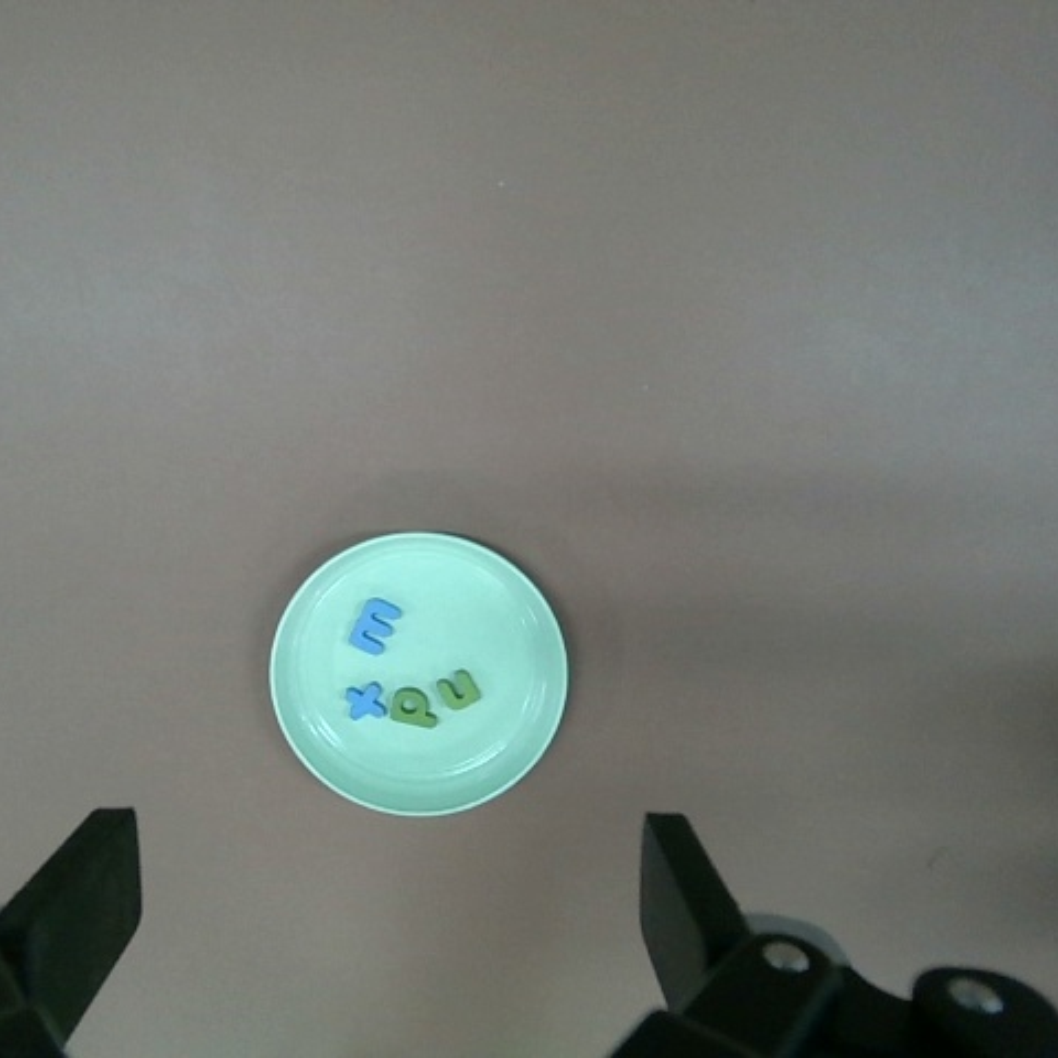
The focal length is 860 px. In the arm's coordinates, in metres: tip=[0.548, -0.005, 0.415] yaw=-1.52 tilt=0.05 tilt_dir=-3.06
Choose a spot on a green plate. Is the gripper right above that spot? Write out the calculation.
Green plate: at (481, 607)
Where the gripper would land: (427, 548)
Gap right in the image ≈ 0.036 m
Gap up in the image ≈ -0.043 m
Image right, in the arm's axes = (cos(yaw), sin(yaw)) = (cos(-1.52), sin(-1.52)) = (0.051, -0.999)
Image up, in the arm's axes = (-sin(yaw), cos(yaw)) = (0.999, 0.051)
Move = gap right × image right + gap up × image up = 0.036 × (0.051, -0.999) + (-0.043) × (0.999, 0.051) = (-0.041, -0.038) m
Target = tip + move = (0.548, -0.005) + (-0.041, -0.038) = (0.507, -0.043) m
Length of the move = √((-0.041)² + (-0.038)²) = 0.056 m
Lined up (within 0.02 m)? 0.056 ≥ 0.02, so no
